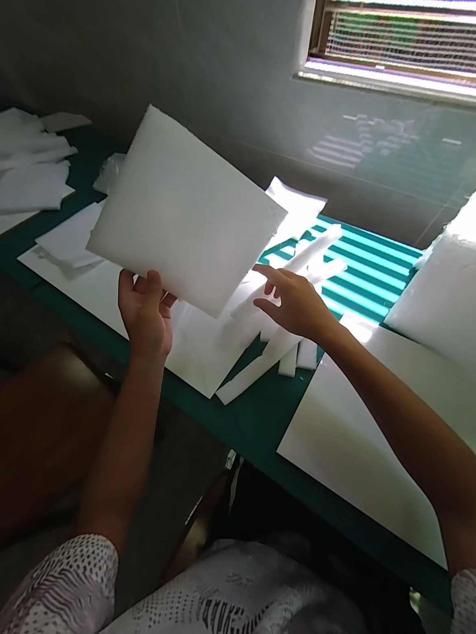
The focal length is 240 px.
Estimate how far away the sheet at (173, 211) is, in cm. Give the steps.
Opposite edges: (117, 176), (261, 253)
True size ≈ 20.0 cm
Apparent size = √((261 − 117)² + (253 − 176)²) = 163 px
Distance = focal length × true size ÷ apparent size = 240 × 20.0 ÷ 163 = 29.4 cm
